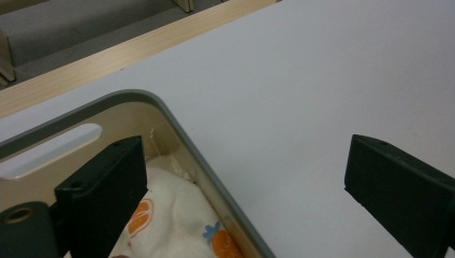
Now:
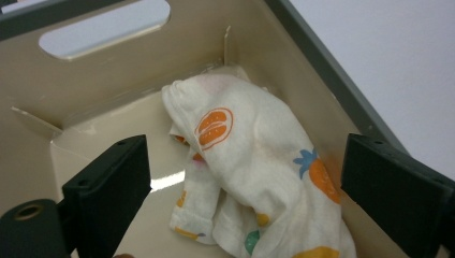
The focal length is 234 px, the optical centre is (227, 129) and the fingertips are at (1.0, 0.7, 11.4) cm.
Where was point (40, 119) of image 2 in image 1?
out of view
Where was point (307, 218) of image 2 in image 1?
out of view
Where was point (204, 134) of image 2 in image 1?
[131, 224]
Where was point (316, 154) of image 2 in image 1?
[218, 226]
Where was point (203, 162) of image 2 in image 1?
[131, 249]
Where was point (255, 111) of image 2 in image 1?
[173, 197]
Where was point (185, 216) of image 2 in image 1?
out of view
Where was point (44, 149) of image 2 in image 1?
out of view
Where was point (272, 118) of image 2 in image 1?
[186, 201]
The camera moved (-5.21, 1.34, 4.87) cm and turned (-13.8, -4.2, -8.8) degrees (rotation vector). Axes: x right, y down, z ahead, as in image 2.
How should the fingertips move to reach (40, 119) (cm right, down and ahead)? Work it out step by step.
Same point in image 1: out of view, so can't triangulate
Depth by eye ~ 17.2 cm
Right of the camera ~ -14.0 cm
Down from the camera ~ -0.7 cm
From the fingertips = (right, down, depth) - fingertips = (-14.0, -0.7, 17.2) - (1.0, 0.7, 11.4) = (-15.0, -1.4, 5.8) cm
Between the fingers? no
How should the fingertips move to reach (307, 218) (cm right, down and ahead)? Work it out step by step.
Same point in image 1: out of view, so can't triangulate
Depth by eye ~ 12.7 cm
Right of the camera = (x - centre x) * depth / focal length = (307 - 227) * 12.7 / 234 = 4.3 cm
Down from the camera = (y - centre y) * depth / focal length = (218 - 129) * 12.7 / 234 = 4.8 cm
From the fingertips = (right, down, depth) - fingertips = (4.3, 4.8, 12.7) - (1.0, 0.7, 11.4) = (3.3, 4.1, 1.3) cm
Between the fingers? no
